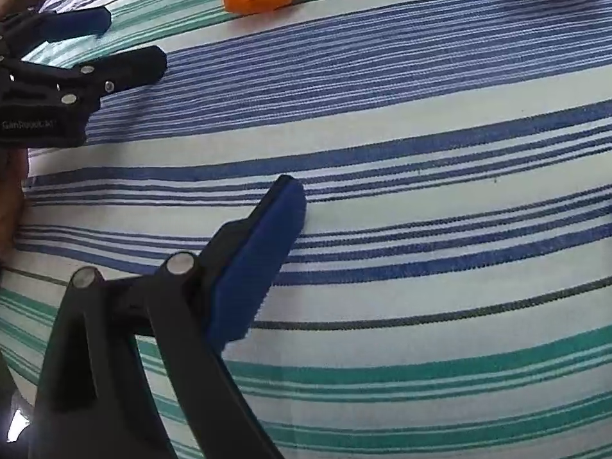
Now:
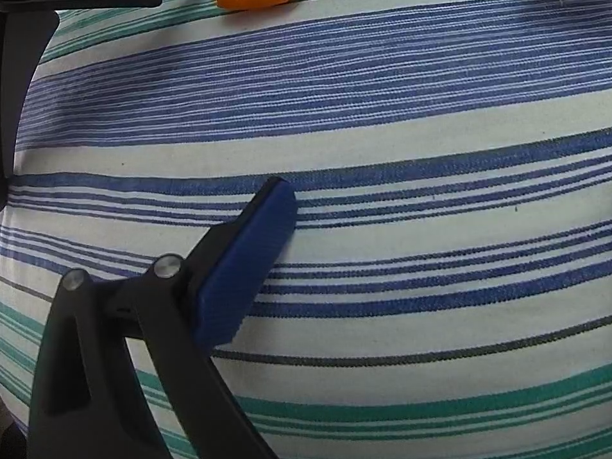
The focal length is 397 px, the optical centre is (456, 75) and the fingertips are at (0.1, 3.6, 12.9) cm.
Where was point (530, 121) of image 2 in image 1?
[510, 101]
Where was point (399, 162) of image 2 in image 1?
[388, 142]
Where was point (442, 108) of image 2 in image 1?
[429, 92]
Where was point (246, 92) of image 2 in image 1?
[251, 86]
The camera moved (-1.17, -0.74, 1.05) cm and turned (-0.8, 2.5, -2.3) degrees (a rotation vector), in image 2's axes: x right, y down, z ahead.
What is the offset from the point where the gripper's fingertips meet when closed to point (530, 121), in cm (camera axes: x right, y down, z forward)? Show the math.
In image 1: (510, 101)
Lens distortion: small
Corrected for the turn = (510, 101) rotated by (0.8, -2.5, 2.3) degrees = (491, 97)
Parallax in x = 491 - 530 = -39 px
Pixels from centre = 491 - 456 = 35 px
Depth = (focal length * move right - pixels from centre * move ahead) / parallax = (397 * (-1.17) - 35 * 1.05) / (-39) = (-464.49 - 36.75) / (-39) = -501.24 / (-39) = 12.9 cm
Right of the camera = (x - centre x) * depth / focal length = (530 - 456) * 12.9 / 397 = 2.4 cm
Down from the camera = (y - centre y) * depth / focal length = (121 - 75) * 12.9 / 397 = 1.5 cm
Offset = (right, down, depth) - fingertips = (2.4, 1.5, 12.9) - (0.1, 3.6, 12.9) = (2.3, -2.1, 0.0) cm
Between the fingers? no
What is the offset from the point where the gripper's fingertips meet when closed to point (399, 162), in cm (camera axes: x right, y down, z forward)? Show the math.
In image 1: (388, 142)
Lens distortion: small
Corrected for the turn = (388, 142) rotated by (0.8, -2.5, 2.3) degrees = (368, 134)
Parallax in x = 368 - 399 = -31 px
Pixels from centre = 368 - 456 = -88 px
Depth = (focal length * move right - pixels from centre * move ahead) / parallax = (397 * (-1.17) - (-88) * 1.05) / (-31) = (-464.49 - (-92.4)) / (-31) = -372.09 / (-31) = 12.0 cm
Right of the camera = (x - centre x) * depth / focal length = (399 - 456) * 12.0 / 397 = -1.7 cm
Down from the camera = (y - centre y) * depth / focal length = (162 - 75) * 12.0 / 397 = 2.6 cm
Offset = (right, down, depth) - fingertips = (-1.7, 2.6, 12.0) - (0.1, 3.6, 12.9) = (-1.8, -1.0, -0.9) cm
Between the fingers? maybe
